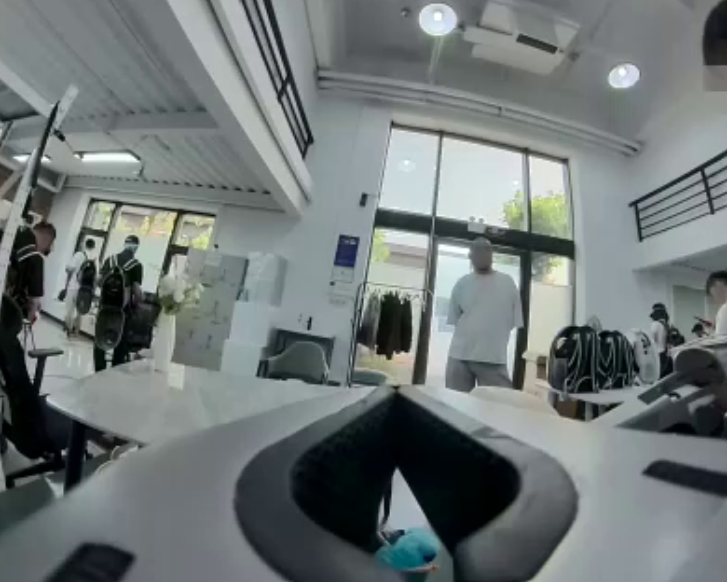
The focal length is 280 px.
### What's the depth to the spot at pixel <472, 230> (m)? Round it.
About 4.1 m

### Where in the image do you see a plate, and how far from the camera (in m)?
I can't spot any plate.

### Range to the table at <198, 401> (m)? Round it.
About 0.8 m

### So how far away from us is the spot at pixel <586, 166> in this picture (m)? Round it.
About 4.0 m

